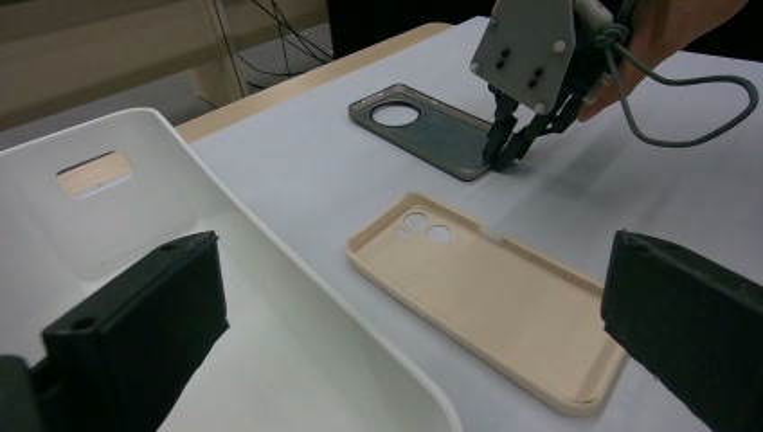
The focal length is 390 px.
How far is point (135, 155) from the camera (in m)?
0.26
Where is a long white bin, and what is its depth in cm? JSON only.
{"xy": [303, 371], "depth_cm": 20.9}
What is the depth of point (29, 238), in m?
0.23
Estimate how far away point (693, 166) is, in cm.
32.0
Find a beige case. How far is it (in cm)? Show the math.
Location: (510, 301)
Edge pixels: (385, 213), (616, 375)
Apparent size = sqrt((616 - 385)**2 + (375 - 213)**2) = 282 px
Real size ~ 17.1 cm
Distance = focal length * real size / apparent size = 390 * 17.1 / 282 = 23.6 cm
